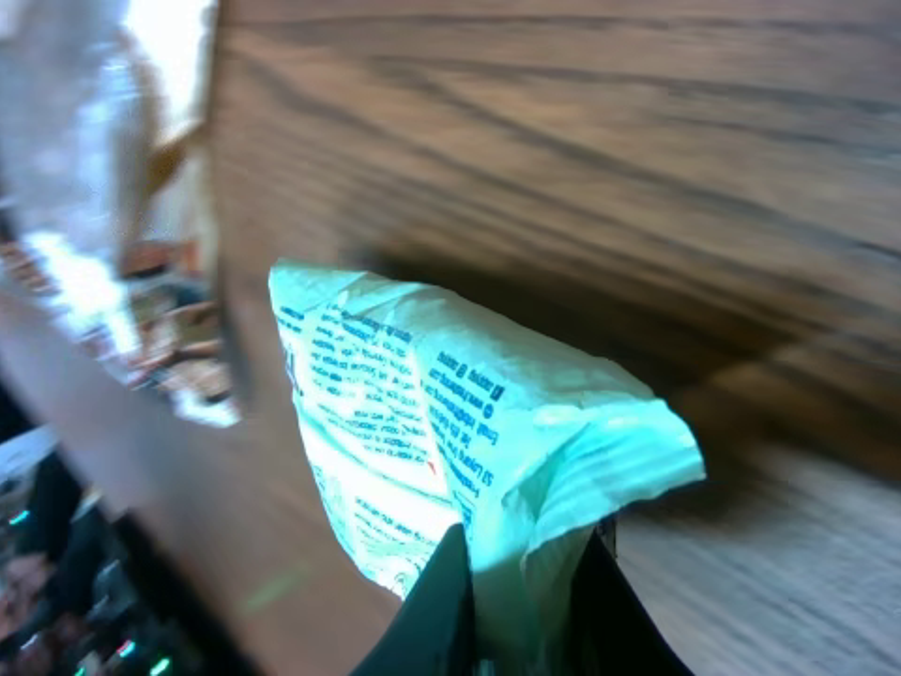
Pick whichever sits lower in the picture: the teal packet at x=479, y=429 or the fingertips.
The fingertips are lower in the picture.
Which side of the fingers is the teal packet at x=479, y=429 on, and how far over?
With respect to the gripper tips, the lateral displacement of the teal packet at x=479, y=429 is 0.3 inches left.
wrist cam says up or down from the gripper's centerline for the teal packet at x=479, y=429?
In the gripper's camera frame, the direction toward the teal packet at x=479, y=429 is up.
